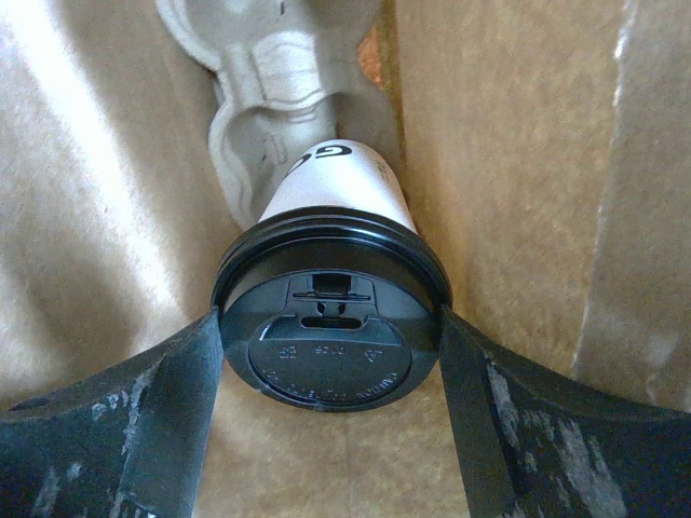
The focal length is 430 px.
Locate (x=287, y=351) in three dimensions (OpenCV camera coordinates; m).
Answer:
(-0.020, 0.029, 0.137)

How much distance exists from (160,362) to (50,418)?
0.04 metres

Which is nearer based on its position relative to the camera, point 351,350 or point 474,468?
point 474,468

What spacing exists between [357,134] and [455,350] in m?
0.16

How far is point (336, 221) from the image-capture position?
130mm

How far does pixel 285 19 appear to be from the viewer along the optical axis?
8.50 inches

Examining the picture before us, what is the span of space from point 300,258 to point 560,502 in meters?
0.09

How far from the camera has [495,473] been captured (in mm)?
86

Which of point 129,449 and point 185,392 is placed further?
point 185,392

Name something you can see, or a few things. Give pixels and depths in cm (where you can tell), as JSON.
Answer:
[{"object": "takeout coffee", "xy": [325, 345], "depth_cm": 13.4}, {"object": "grey pulp holder", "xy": [260, 97], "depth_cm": 23.1}, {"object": "paper bag", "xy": [120, 216]}]

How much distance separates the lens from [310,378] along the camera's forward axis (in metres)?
0.15

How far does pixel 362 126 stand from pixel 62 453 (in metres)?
0.22

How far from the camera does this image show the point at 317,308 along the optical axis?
0.422 feet

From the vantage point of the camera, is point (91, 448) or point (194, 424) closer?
point (91, 448)

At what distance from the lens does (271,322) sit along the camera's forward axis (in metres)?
0.13

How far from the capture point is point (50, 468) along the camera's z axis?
0.193 feet

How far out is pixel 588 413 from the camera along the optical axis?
55mm

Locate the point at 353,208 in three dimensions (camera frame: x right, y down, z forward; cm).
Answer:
(0.2, -1.7, 13.5)
